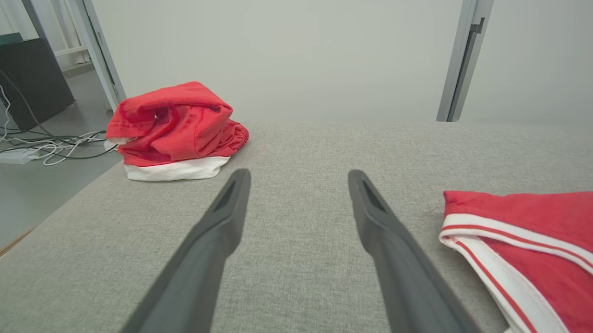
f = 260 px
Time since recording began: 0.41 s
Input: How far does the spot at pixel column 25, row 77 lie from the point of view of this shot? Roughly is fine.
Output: 138 cm
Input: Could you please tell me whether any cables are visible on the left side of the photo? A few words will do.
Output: Yes, there are cables.
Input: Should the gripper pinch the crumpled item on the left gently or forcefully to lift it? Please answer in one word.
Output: Gently
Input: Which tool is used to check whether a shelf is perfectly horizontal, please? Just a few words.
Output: A spirit level
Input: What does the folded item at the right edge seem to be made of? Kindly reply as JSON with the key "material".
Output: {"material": "fabric"}
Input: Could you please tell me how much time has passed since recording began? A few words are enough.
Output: 0.41 s
